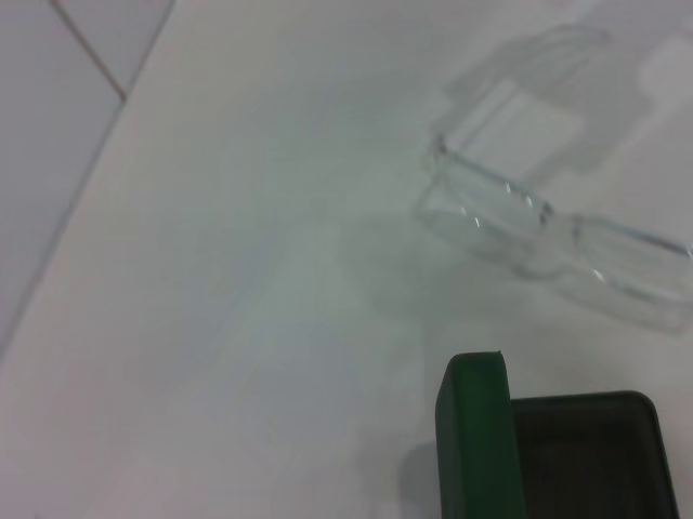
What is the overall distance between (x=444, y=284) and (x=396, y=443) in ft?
0.274

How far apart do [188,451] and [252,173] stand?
0.171 m

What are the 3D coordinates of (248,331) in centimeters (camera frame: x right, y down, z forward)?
(-4.9, 3.6, 35.1)

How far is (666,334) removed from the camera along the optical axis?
0.961ft

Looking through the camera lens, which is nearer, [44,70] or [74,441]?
[74,441]

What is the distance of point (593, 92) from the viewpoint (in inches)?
14.56

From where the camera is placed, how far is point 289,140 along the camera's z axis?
1.356ft

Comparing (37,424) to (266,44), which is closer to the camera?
(37,424)

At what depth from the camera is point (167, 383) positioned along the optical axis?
34.8cm

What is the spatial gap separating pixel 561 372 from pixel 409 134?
0.545ft

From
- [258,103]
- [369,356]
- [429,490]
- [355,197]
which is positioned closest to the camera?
[429,490]

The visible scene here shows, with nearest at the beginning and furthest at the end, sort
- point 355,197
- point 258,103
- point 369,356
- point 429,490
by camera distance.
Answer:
point 429,490 < point 369,356 < point 355,197 < point 258,103

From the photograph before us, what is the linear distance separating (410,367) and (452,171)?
4.63 inches

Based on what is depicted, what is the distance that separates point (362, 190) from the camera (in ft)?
1.240

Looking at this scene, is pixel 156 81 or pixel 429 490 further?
pixel 156 81

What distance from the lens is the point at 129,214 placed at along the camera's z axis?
0.417 metres

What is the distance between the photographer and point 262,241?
1.242 feet

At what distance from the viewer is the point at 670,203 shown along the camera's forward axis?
1.062ft

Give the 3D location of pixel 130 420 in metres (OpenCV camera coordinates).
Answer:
(-0.108, 0.081, 0.342)

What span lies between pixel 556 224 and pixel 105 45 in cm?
31.6

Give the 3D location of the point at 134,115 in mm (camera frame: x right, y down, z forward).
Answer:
(-143, -104, 462)

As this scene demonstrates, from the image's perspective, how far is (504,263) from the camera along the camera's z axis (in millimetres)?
331

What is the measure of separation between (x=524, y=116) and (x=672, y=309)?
0.137 metres
